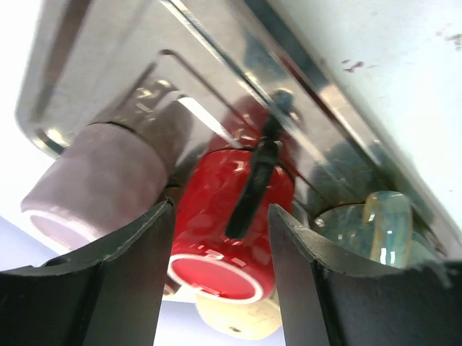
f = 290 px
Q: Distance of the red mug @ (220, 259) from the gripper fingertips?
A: 3.1 centimetres in a straight line.
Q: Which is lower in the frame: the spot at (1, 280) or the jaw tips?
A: In the frame, the spot at (1, 280) appears lower than the jaw tips.
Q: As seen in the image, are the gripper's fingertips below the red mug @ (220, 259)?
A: No.
